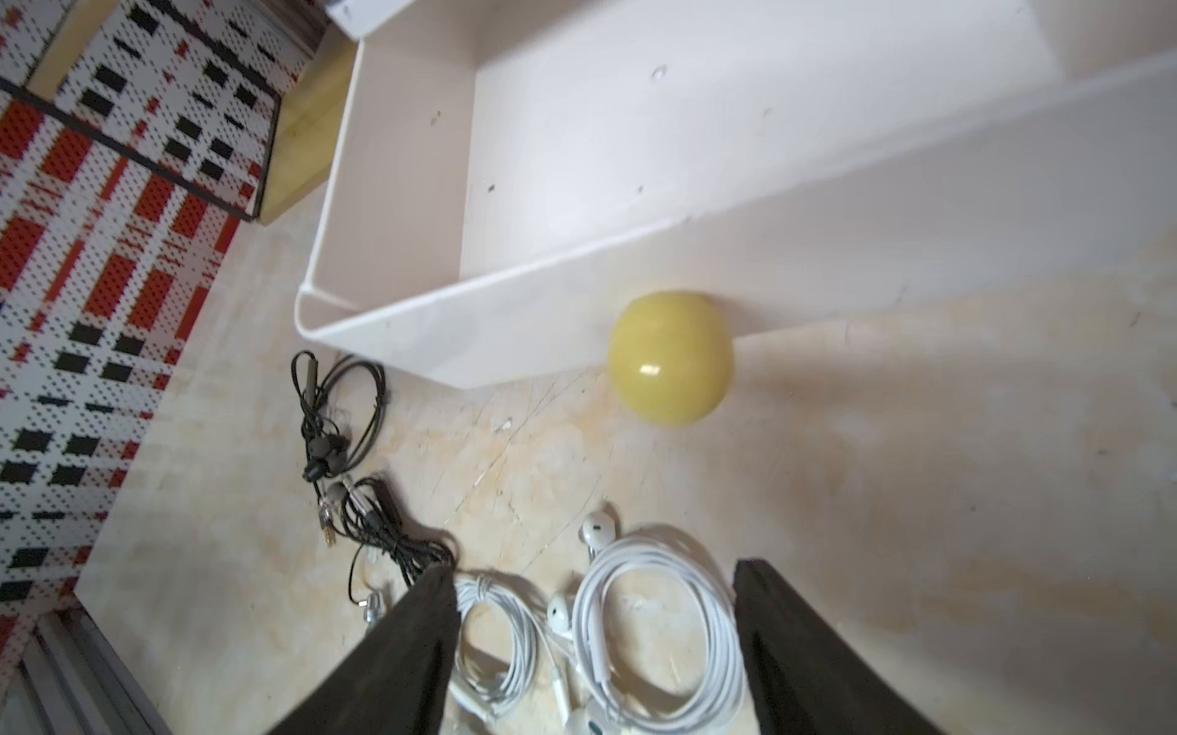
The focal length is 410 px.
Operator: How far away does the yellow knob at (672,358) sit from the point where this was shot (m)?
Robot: Close to 0.086 m.
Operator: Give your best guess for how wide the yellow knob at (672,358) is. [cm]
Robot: 2.7 cm or so.
